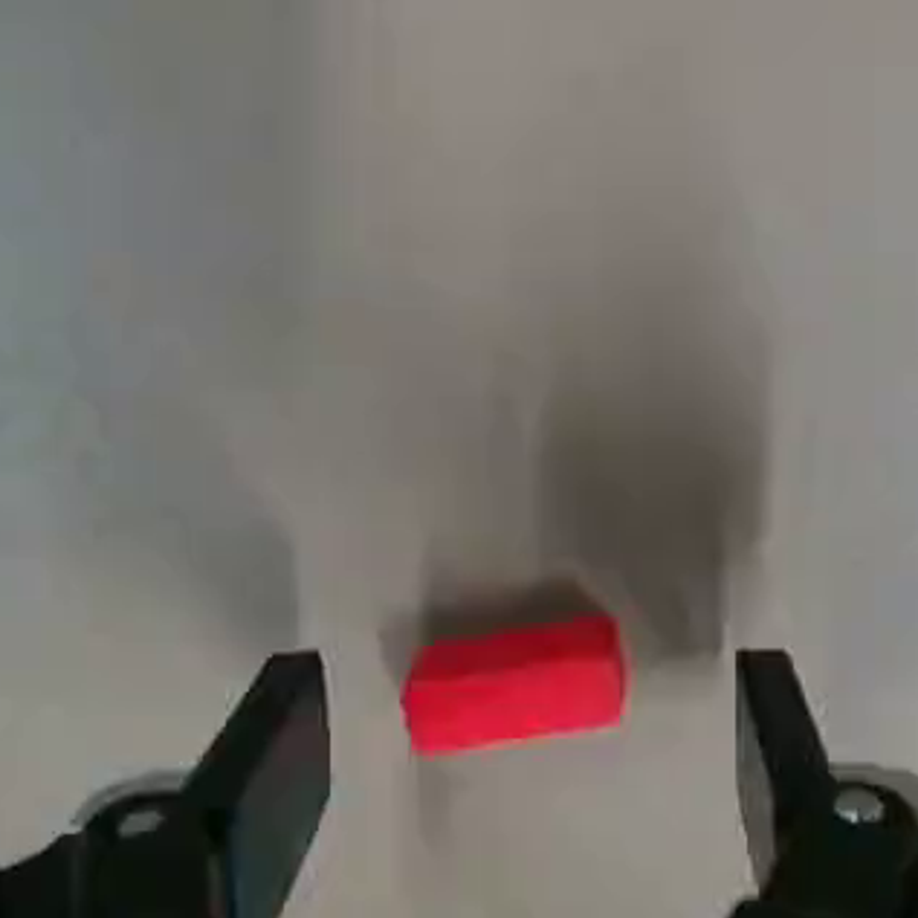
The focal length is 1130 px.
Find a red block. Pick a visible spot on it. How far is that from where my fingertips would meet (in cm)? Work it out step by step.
Where the fingertips would meet: pixel (538, 696), depth ≈ 15.6 cm
Red block: pixel (534, 681), depth ≈ 16.2 cm
Ahead = object depth - fingertip depth = 16.2 - 15.6 = 0.6 cm
Right of the fingertips ≈ -0.1 cm
Down from the fingertips ≈ 0.0 cm
Total distance = sqrt(ahead^2 + right^2 + down^2) = sqrt(0.6^2 + (-0.1)^2 + 0.0^2) = 0.6 cm
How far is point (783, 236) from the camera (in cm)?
15.6
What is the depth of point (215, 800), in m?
0.112
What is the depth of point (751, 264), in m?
0.157
